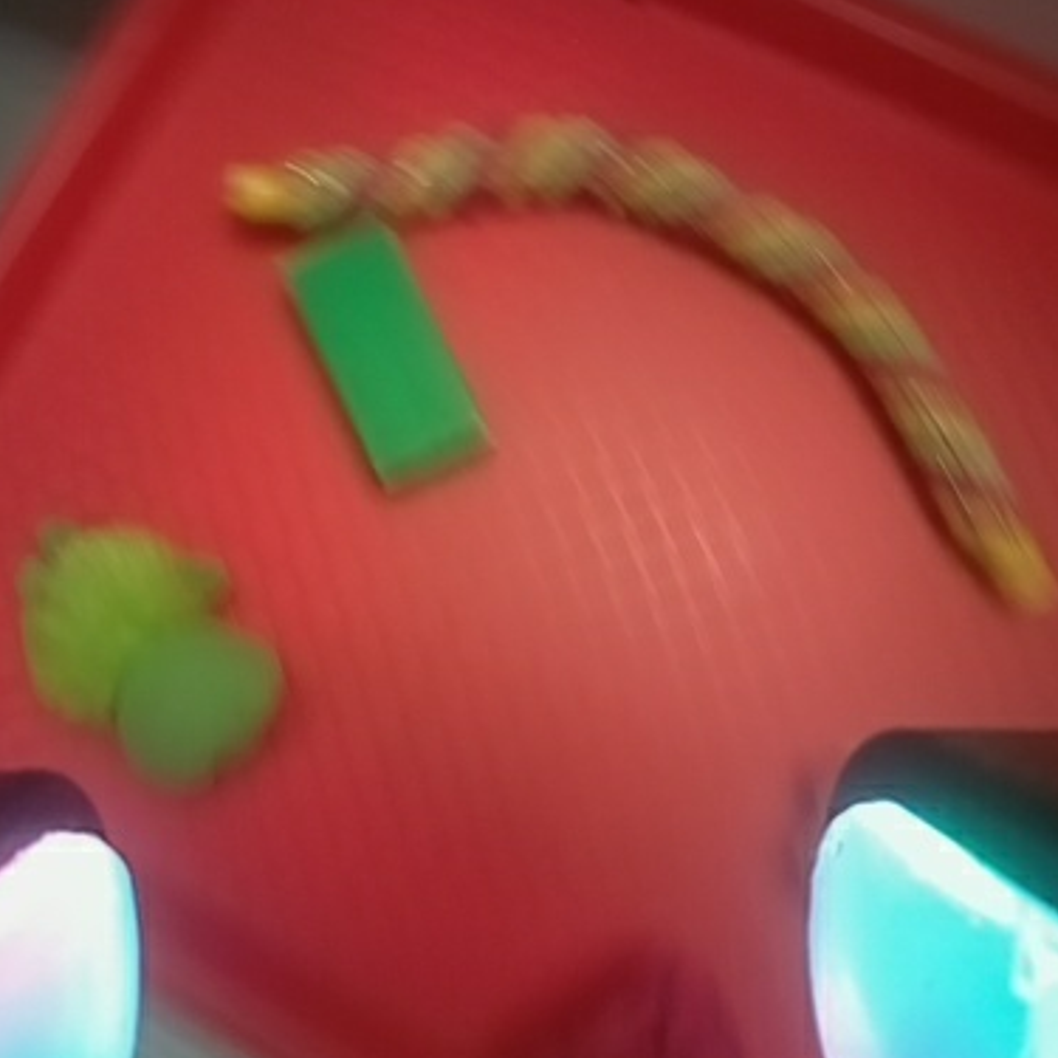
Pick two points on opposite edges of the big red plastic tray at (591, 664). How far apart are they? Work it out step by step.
True size ≈ 30.5 cm
Edges: (261, 1052), (899, 10)
Size in the image = √((899 − 261)² + (1052 − 10)²) = 1222 px
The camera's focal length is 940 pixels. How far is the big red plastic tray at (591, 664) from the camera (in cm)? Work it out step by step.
Depth = focal length × true size ÷ size in the image = 940 × 30.5 ÷ 1222 = 23.5 cm
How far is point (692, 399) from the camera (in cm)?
23.7
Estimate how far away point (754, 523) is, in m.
0.230
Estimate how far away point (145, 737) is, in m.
0.201
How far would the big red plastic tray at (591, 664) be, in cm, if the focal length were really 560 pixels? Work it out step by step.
Depth = focal length × true size ÷ size in the image = 560 × 30.5 ÷ 1222 = 14.0 cm
